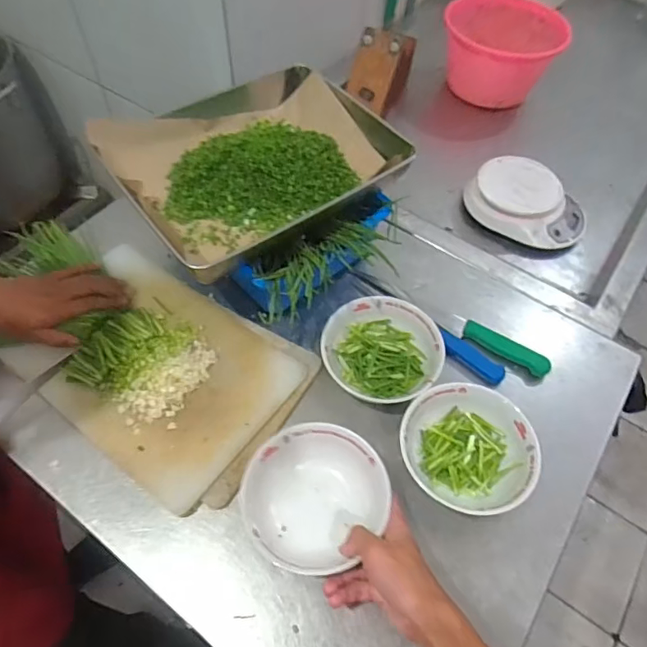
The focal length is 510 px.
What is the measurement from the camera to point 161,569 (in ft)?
1.774

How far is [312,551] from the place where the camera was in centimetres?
53.9

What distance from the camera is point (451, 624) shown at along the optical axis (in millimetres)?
411

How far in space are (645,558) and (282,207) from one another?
4.594 feet

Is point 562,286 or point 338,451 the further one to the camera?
point 562,286

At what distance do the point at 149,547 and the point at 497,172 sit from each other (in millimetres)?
734

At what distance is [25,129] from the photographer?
121.6 centimetres

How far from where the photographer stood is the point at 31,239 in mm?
742

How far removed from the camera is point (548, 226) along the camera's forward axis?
81.1 cm

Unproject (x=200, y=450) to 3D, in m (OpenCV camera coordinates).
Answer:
(-0.141, 0.146, 0.591)

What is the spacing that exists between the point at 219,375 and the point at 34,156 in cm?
97.5

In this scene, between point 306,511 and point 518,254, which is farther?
point 518,254

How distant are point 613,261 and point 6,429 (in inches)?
34.58

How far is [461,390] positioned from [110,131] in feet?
2.008

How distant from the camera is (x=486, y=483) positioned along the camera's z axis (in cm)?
58.4

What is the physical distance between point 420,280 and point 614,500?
113.1 cm

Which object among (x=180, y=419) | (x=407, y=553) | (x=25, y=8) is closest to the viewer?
(x=407, y=553)

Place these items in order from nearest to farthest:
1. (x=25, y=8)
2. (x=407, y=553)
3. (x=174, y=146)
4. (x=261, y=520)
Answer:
(x=407, y=553) → (x=261, y=520) → (x=174, y=146) → (x=25, y=8)

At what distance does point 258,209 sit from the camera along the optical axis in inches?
26.81

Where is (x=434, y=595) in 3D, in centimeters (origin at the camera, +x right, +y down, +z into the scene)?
(9.4, 22.9, 43.2)

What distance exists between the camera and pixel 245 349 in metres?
0.667

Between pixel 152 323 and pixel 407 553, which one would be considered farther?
pixel 152 323

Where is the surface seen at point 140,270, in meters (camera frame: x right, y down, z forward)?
(-0.263, -0.076, 0.739)
